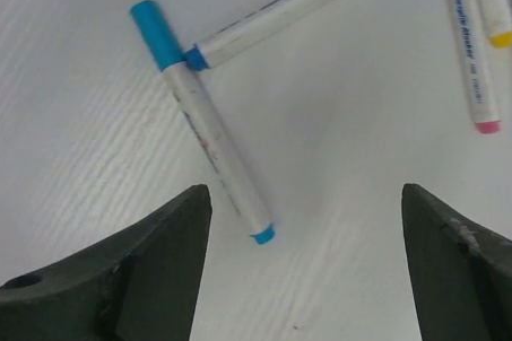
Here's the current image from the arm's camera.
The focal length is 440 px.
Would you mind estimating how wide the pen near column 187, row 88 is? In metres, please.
roughly 0.013m

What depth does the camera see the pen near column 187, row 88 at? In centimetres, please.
The camera is 20.1cm from the pen near column 187, row 88.

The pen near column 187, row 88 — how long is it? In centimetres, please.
I make the pen near column 187, row 88 about 12.2cm.

